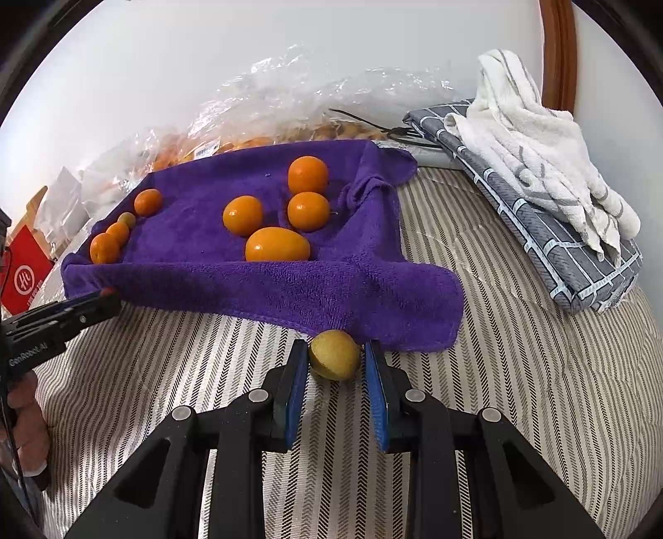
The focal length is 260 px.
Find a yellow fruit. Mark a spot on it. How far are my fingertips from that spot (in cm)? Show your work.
Where the fingertips would meet: pixel (338, 352), depth: about 12.9 cm
Yellow fruit: pixel (335, 360), depth: about 11.1 cm
Forward = object depth - fingertip depth = 11.1 - 12.9 = -1.8 cm
Right of the fingertips: about -0.2 cm
Down from the fingertips: about -0.2 cm
Total distance = sqrt(forward^2 + right^2 + down^2) = sqrt((-1.8)^2 + (-0.2)^2 + (-0.2)^2) = 1.8 cm
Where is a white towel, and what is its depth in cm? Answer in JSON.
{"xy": [539, 174], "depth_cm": 14.9}
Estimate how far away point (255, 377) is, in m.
0.127
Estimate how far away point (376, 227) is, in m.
0.145
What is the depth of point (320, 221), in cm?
18.5
